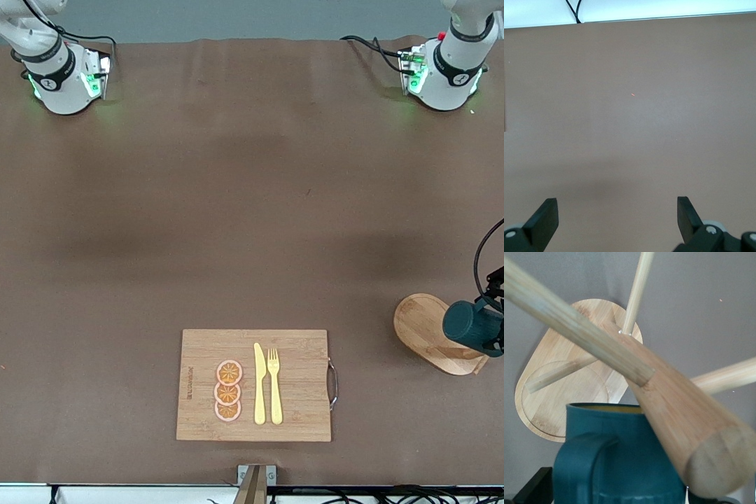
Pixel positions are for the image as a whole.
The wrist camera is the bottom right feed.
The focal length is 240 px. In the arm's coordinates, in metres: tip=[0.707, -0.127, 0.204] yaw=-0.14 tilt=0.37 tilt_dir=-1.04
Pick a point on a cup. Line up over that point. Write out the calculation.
Cup: pixel (615, 476)
Spot straight below the gripper: (595, 387)
Error right in the image ≈ -0.008 m (measured in the arm's xy plane; from this camera angle, the point appears right of the landing spot)
Error up in the image ≈ 0.042 m (measured in the arm's xy plane; from this camera angle, the point appears below the landing spot)
Image right, in the arm's axes = (cos(yaw), sin(yaw)) = (cos(-0.14), sin(-0.14)) = (0.990, -0.140)
Image up, in the arm's axes = (-sin(yaw), cos(yaw)) = (0.140, 0.990)
Move = error right × image right + error up × image up = -0.008 × (0.990, -0.140) + 0.042 × (0.140, 0.990) = (-0.002, 0.043) m
Goal = tip + move = (0.707, -0.127) + (-0.002, 0.043) = (0.705, -0.084) m
Length of the move = √((-0.002)² + 0.043²) = 0.043 m
Lined up before moving (within 0.02 m)? 0.043 ≥ 0.02, so no
